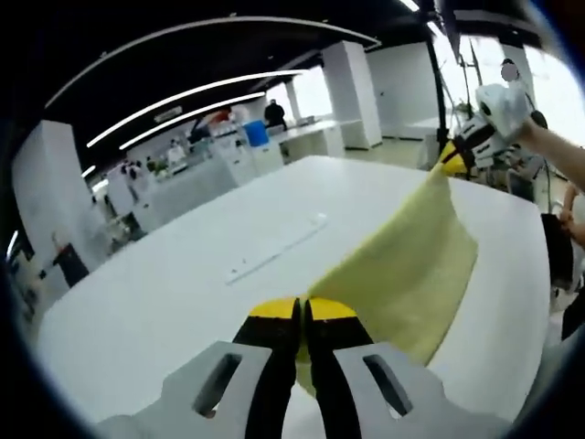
Q1. What depth would a depth sensor at the camera report for the spot at pixel (410, 77)? I need it in m. Round it.
A1. 3.1

Q2. Looking at this photo, what's the depth of the spot at pixel (148, 198)? I need it in m. Round it.
A2. 1.7

Q3. Camera distance of the spot at pixel (352, 124)? I need it in m. Round it.
A3. 3.8

Q4. Which of these two is further from the camera: the spot at pixel (288, 86), the spot at pixel (179, 309)?
A4. spot at pixel (288, 86)

Q5. which is nearer, the spot at pixel (178, 349) or the spot at pixel (215, 106)
A5. spot at pixel (178, 349)

Q6. What's the spatial distance between the spot at pixel (179, 309) and the spot at pixel (148, 198)? I need it in m. Round it.
A6. 2.0

